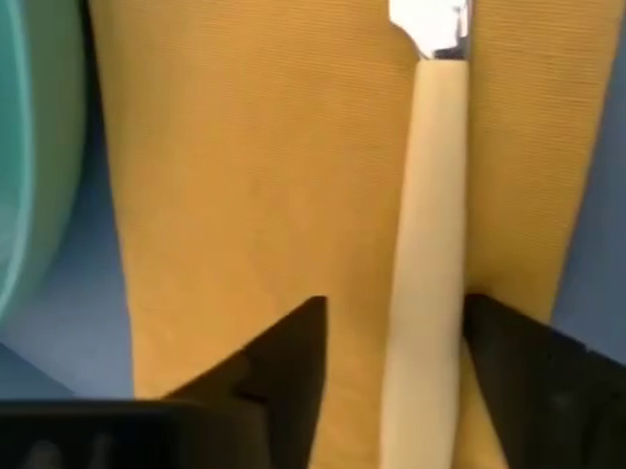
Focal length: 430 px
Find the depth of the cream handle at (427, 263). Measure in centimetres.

8.6 cm

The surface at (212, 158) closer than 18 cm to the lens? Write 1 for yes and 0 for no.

1

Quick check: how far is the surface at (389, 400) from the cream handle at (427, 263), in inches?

1.4 in

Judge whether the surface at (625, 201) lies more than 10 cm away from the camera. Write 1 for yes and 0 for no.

0

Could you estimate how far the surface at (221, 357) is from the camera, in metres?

0.134 m

